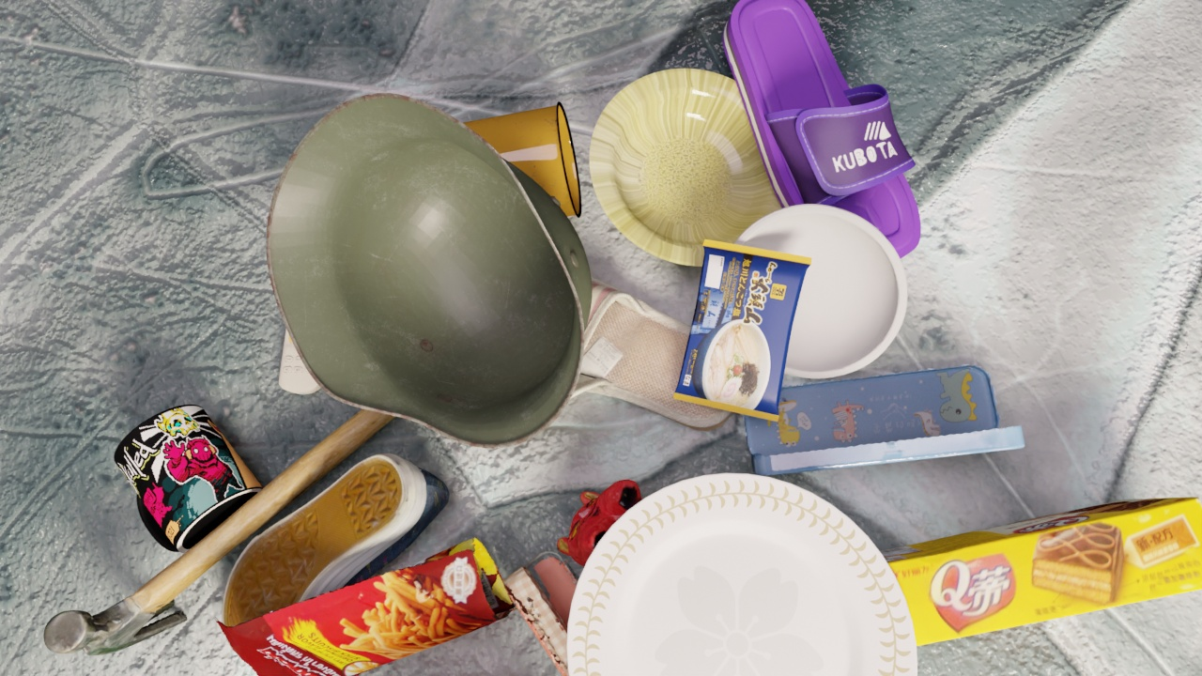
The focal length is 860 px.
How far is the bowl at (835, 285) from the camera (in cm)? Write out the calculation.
Opposite edges: (801, 204), (862, 369)
Actual size parallel to the image plane: about 14.7 cm
Size in the image = sqrt((862 - 801)^2 + (369 - 204)^2) = 176 px
Depth = focal length * actual size / size in the image = 860 * 14.7 / 176 = 71.8 cm
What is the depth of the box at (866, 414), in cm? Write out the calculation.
Opposite edges: (753, 453), (1020, 427)
Actual size parallel to the image plane: about 21.7 cm
Size in the image = sqrt((1020 - 753)^2 + (453 - 427)^2) = 268 px
Depth = focal length * actual size / size in the image = 860 * 21.7 / 268 = 69.6 cm
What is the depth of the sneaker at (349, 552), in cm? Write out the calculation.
Opposite edges: (222, 629), (434, 475)
Actual size parallel to the image plane: about 22.0 cm
Size in the image = sqrt((434 - 222)^2 + (629 - 475)^2) = 262 px
Depth = focal length * actual size / size in the image = 860 * 22.0 / 262 = 72.2 cm
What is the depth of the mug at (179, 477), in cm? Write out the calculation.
Opposite edges: (140, 423), (218, 525)
Actual size parallel to the image plane: about 11.2 cm
Size in the image = sqrt((218 - 140)^2 + (525 - 423)^2) = 128 px
Depth = focal length * actual size / size in the image = 860 * 11.2 / 128 = 75.2 cm
